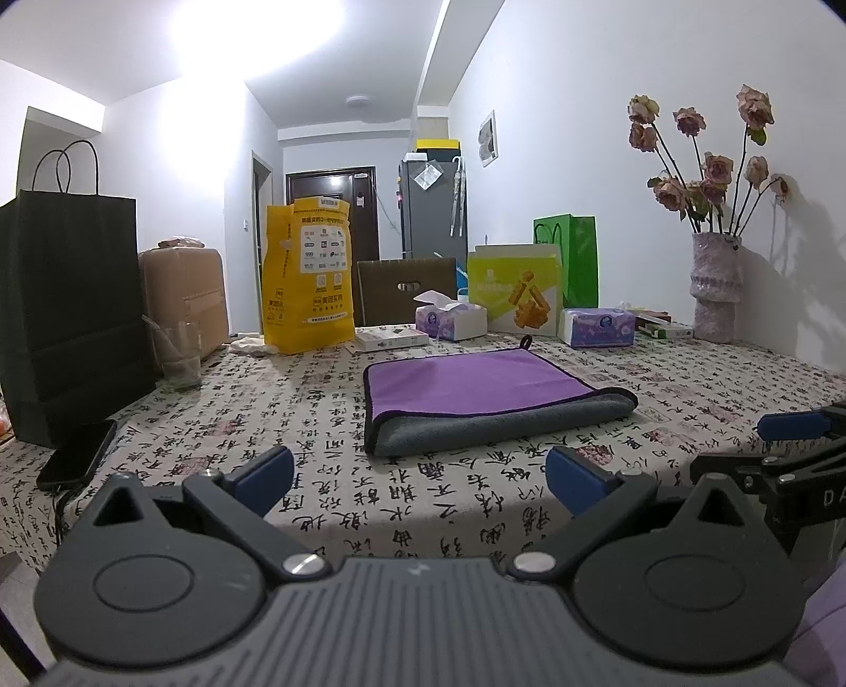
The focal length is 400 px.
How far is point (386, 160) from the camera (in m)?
4.606
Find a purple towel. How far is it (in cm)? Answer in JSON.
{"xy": [476, 381], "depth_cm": 52.8}
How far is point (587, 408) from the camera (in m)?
0.383
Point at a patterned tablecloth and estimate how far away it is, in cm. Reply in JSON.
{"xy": [328, 423], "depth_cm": 42.1}
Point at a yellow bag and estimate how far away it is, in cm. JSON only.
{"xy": [310, 283], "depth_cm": 72.6}
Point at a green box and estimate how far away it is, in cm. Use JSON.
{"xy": [516, 288], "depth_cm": 81.5}
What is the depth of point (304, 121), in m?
3.972
